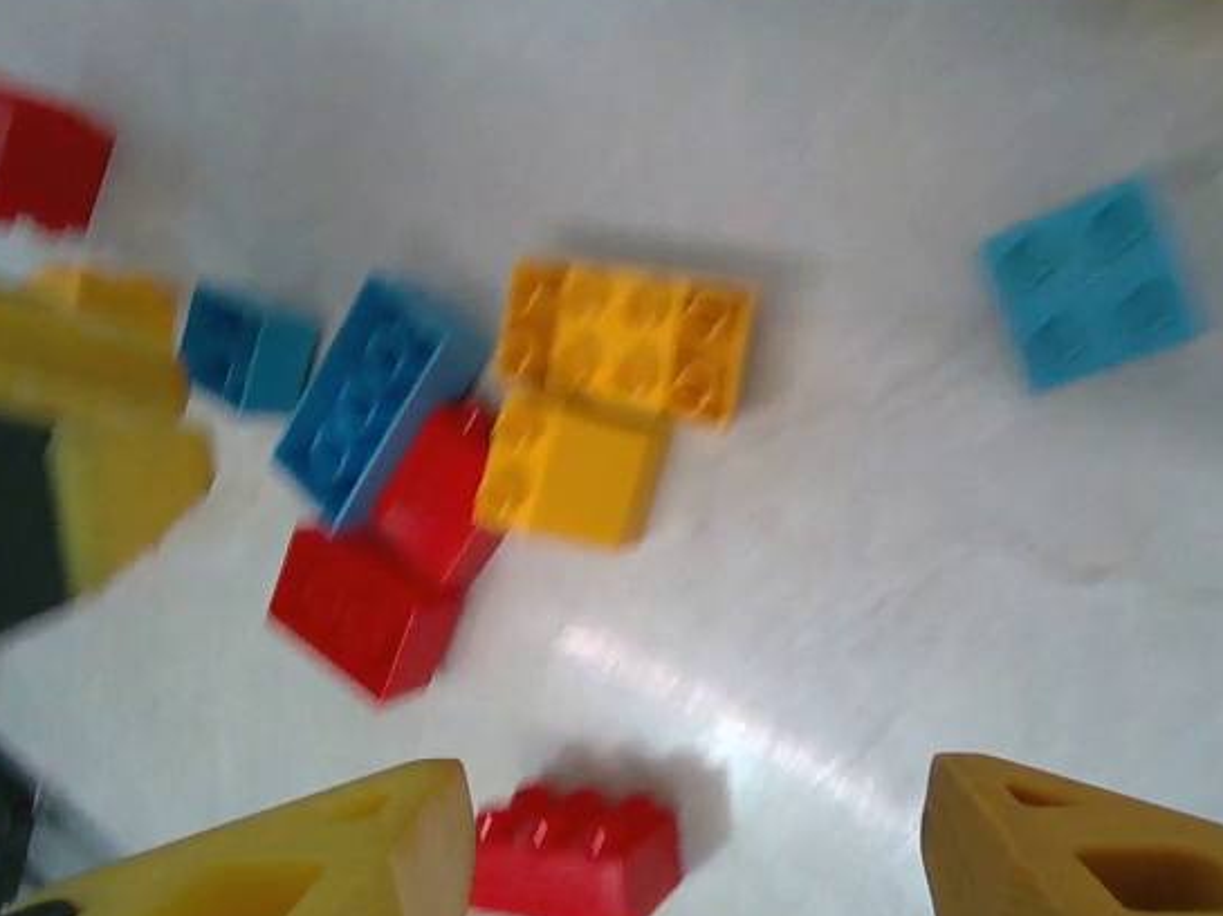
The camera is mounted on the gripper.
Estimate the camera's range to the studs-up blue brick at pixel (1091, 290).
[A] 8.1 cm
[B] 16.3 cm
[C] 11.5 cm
[B]
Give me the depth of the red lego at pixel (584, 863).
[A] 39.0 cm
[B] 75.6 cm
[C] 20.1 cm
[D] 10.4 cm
[C]
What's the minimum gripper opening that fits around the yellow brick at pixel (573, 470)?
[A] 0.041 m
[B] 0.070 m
[A]
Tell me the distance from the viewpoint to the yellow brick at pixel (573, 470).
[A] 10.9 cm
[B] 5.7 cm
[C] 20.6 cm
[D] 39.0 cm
[C]
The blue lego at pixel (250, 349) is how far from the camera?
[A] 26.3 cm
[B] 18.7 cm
[A]
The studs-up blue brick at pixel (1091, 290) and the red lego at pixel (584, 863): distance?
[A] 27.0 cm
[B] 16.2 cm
[B]
